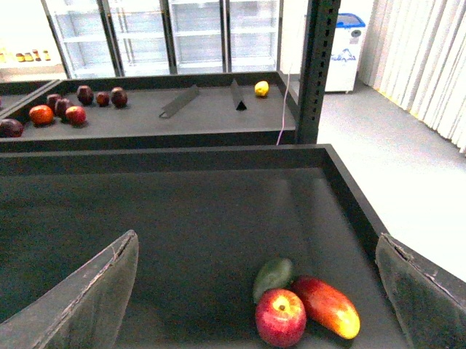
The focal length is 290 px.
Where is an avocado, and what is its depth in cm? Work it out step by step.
Location: (273, 278)
Edges: (252, 287), (293, 264)
Size in the image = √((293 - 252)² + (287 - 264)²) = 47 px
Physical size ≈ 8.7 cm
Distance = focal length × physical size / size in the image = 290 × 8.7 / 47 = 53.7 cm
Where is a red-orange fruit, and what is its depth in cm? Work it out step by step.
Location: (328, 306)
Edges: (317, 321), (337, 289)
Size in the image = √((337 - 317)² + (321 - 289)²) = 38 px
Physical size ≈ 6.1 cm
Distance = focal length × physical size / size in the image = 290 × 6.1 / 38 = 46.6 cm
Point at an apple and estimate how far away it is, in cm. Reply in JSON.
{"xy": [280, 317], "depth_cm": 43.1}
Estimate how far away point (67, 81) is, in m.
1.554
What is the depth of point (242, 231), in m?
0.679
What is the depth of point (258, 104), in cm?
136.4
